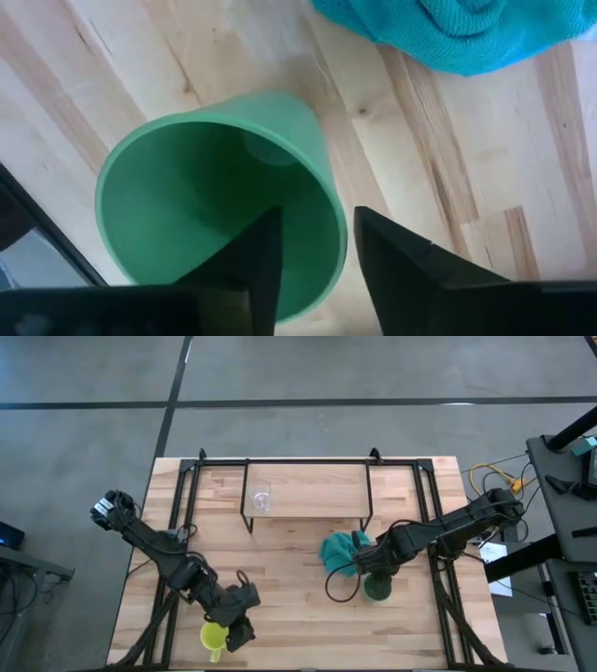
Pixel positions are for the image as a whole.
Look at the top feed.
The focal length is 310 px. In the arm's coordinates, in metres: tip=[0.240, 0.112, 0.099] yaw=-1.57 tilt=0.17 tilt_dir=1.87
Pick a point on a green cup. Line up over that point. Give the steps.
Green cup: at (186, 206)
Where the gripper would land: (337, 130)
Gap right in the picture ≈ -0.070 m
Gap up in the picture ≈ -0.017 m
Picture right, in the arm's axes = (cos(yaw), sin(yaw)) = (cos(-1.57), sin(-1.57)) = (0.001, -1.000)
Picture up, in the arm's axes = (-sin(yaw), cos(yaw)) = (1.000, 0.001)
Move = gap right × picture right + gap up × picture up = -0.070 × (0.001, -1.000) + (-0.017) × (1.000, 0.001) = (-0.017, 0.070) m
Goal = tip + move = (0.240, 0.112) + (-0.017, 0.070) = (0.223, 0.182) m
Length of the move = √((-0.017)² + 0.070²) = 0.072 m
Lined up to begin with (within 0.02 m)? 0.072 ≥ 0.02, so no
